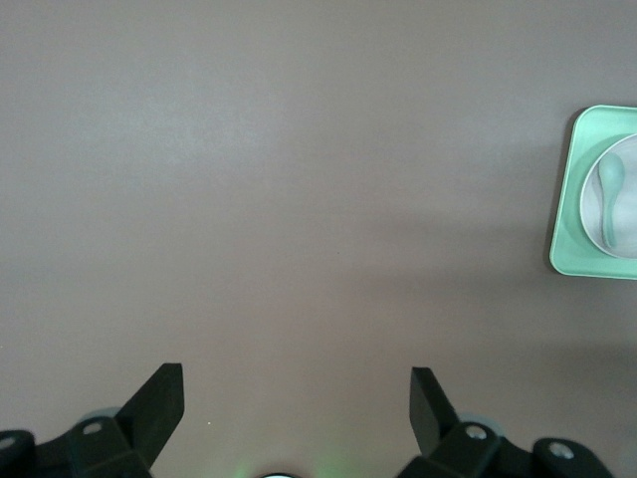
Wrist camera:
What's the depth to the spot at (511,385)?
26 inches
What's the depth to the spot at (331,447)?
27 inches
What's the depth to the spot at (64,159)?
23 inches
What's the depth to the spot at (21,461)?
4 inches
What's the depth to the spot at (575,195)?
24 inches
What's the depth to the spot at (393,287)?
25 inches
